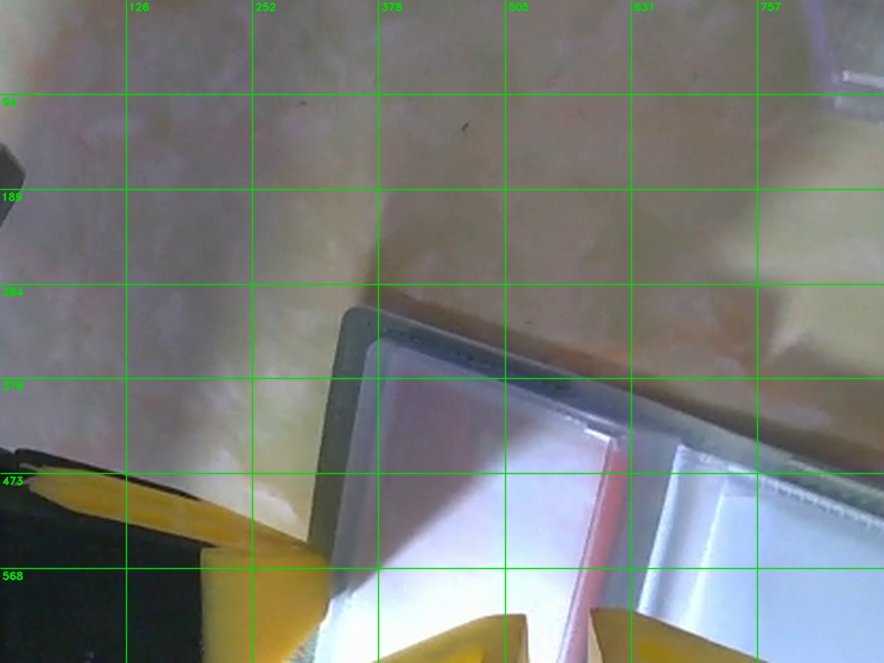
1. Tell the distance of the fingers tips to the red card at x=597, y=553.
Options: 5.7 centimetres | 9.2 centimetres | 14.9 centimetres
5.7 centimetres
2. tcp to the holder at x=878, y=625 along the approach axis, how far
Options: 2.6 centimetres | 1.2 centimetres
2.6 centimetres
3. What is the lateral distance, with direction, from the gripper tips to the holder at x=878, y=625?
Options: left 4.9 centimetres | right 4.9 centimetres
right 4.9 centimetres
